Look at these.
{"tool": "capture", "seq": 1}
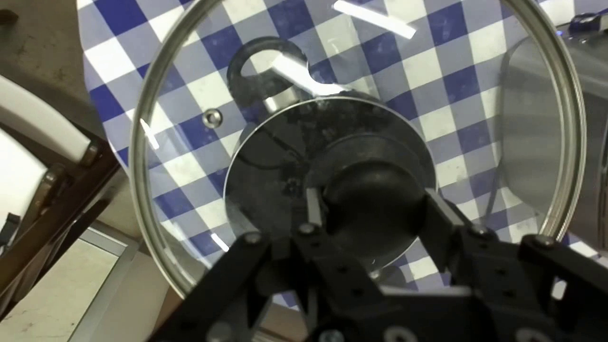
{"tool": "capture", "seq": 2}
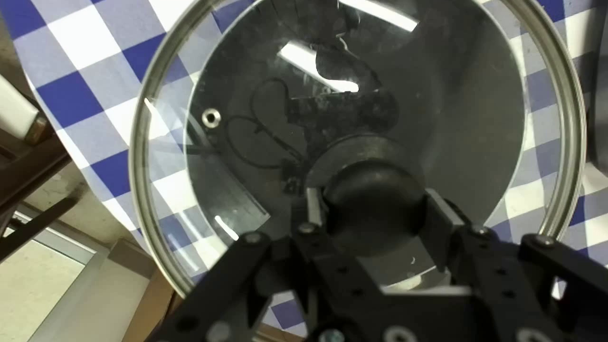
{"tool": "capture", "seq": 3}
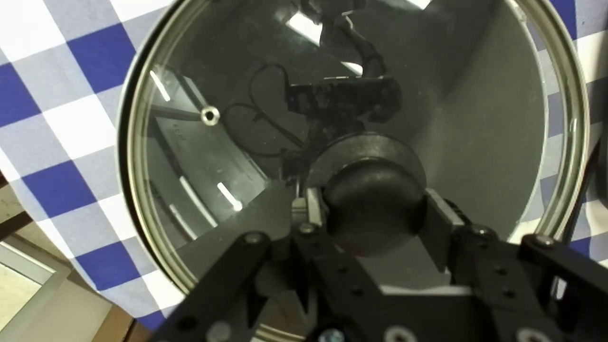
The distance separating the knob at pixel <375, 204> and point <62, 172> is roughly 266 millimetres.
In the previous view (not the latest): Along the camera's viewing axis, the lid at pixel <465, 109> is 175 millimetres out.
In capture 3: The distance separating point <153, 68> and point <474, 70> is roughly 170 millimetres.
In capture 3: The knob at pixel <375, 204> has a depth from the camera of 151 millimetres.
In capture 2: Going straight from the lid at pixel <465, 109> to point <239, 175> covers 121 millimetres.
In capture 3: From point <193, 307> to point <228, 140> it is 124 millimetres.
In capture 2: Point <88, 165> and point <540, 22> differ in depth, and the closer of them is point <540, 22>.
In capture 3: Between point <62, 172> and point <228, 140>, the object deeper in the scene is point <62, 172>.
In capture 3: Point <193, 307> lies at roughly 88 millimetres from the camera.
